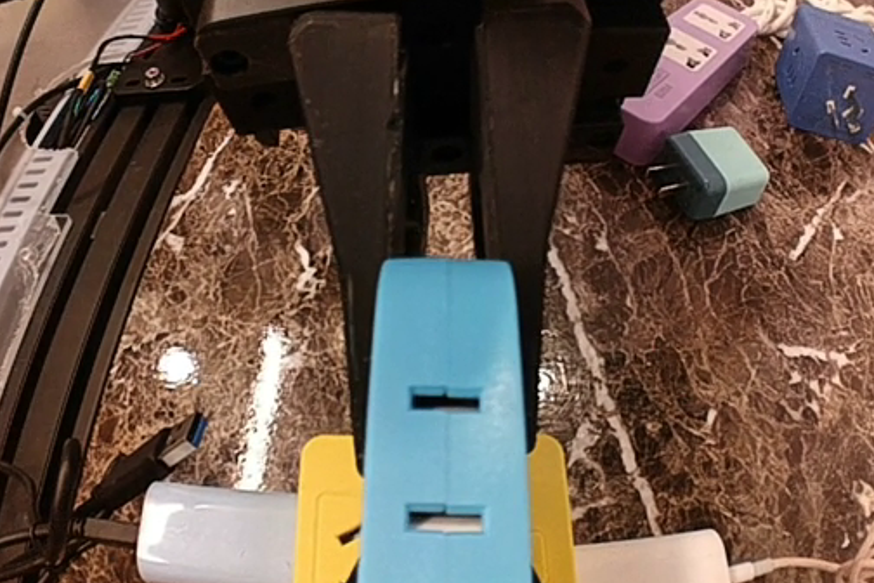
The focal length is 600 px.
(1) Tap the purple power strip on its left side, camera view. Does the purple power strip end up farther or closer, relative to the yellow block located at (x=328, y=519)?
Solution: farther
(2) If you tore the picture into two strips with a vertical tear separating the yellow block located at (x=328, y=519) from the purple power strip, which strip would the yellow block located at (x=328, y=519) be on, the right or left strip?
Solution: left
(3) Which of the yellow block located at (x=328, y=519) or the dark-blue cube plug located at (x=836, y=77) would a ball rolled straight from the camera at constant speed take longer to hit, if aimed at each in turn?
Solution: the dark-blue cube plug
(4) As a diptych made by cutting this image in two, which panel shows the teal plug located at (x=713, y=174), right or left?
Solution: right
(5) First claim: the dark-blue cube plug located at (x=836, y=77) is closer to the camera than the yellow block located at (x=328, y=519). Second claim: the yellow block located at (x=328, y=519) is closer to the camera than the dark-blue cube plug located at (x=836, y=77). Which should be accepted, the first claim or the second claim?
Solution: the second claim
